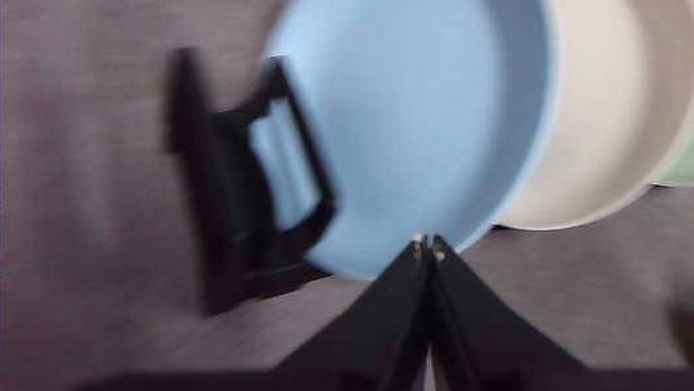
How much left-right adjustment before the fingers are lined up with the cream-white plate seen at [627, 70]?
My estimate is 12.4 cm right.
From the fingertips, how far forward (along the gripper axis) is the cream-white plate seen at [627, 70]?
It's 24.9 cm.
